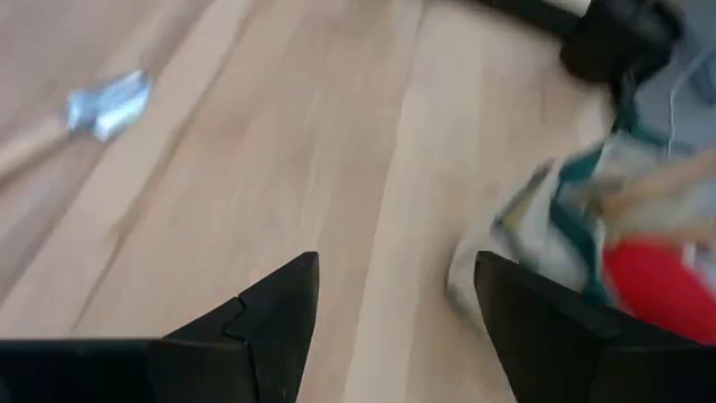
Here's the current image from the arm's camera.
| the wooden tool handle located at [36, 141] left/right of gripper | left |
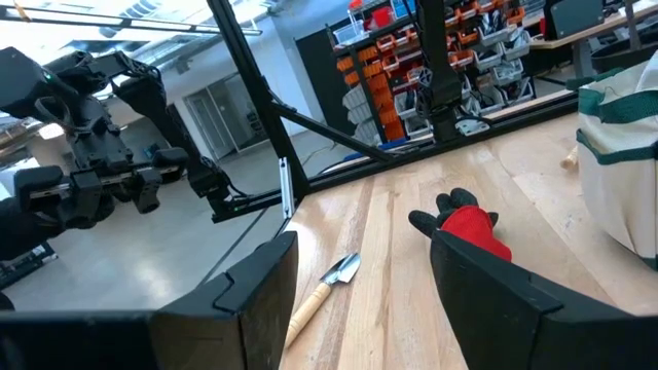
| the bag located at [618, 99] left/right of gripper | right |
